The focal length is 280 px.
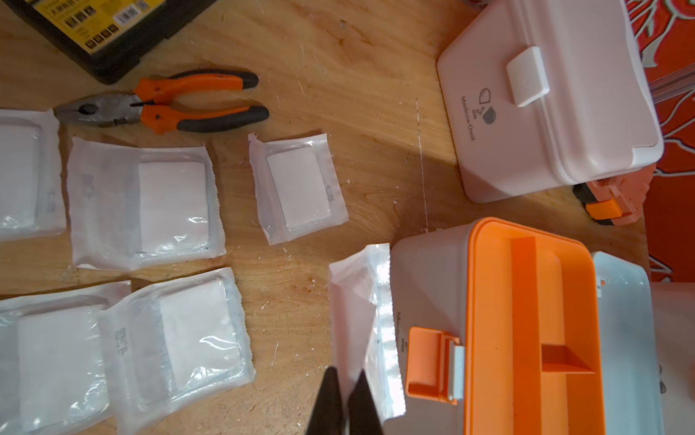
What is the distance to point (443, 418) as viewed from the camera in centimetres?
20.8

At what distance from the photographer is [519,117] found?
1.004ft

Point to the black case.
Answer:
(112,13)

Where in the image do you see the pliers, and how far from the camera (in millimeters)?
(165, 100), 255 millimeters

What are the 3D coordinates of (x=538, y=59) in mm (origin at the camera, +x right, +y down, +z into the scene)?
(184, -142, 275)

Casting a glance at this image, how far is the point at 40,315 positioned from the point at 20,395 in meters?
0.05

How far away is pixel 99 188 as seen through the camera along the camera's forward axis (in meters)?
0.22

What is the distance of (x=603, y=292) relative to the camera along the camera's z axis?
0.34m

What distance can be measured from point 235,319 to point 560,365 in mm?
294

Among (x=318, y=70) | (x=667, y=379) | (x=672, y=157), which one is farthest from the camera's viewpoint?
(x=672, y=157)

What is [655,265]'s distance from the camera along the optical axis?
610 millimetres

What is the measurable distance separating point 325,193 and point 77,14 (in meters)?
0.24

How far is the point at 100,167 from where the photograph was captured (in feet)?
0.74

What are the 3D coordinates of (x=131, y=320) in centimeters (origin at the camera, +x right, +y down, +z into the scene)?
(-16.7, 7.5, 22.0)

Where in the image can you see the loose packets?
[142, 203]

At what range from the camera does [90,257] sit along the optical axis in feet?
0.69

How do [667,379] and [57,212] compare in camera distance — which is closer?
[57,212]

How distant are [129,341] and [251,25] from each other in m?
0.30

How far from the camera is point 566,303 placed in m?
0.28

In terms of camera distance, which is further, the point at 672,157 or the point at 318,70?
the point at 672,157
